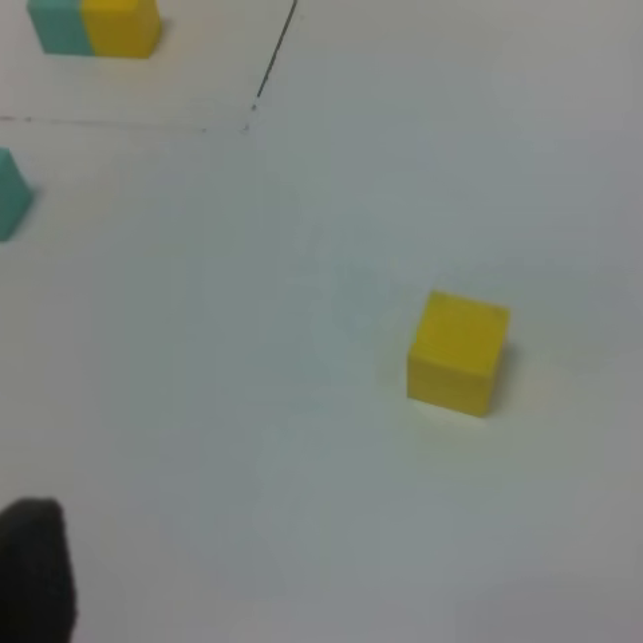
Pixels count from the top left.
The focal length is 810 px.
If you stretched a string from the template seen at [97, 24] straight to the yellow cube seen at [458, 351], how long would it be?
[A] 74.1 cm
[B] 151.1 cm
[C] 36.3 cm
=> [C]
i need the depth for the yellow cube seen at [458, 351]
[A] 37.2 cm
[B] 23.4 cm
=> [A]
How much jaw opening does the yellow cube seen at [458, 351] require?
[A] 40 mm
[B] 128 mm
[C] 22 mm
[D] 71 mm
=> [A]
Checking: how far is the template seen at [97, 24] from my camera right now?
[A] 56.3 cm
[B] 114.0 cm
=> [A]
